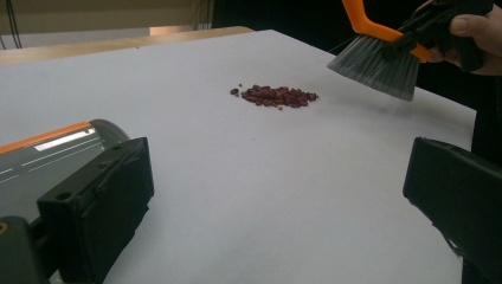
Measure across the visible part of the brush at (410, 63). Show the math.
Real span ≈ 11.9 cm
Endpoints: (410, 18), (410, 99)
Span in the image = 99 - 18 = 81 px
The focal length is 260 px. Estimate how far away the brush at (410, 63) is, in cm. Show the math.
Depth = focal length × real span / span in the image = 260 × 11.9 / 81 = 38.2 cm
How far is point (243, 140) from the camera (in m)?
0.28
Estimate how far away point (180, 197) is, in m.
0.20
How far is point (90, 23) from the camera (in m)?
1.32
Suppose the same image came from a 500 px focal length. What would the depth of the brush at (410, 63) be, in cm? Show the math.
Depth = focal length × real span / span in the image = 500 × 11.9 / 81 = 73.5 cm
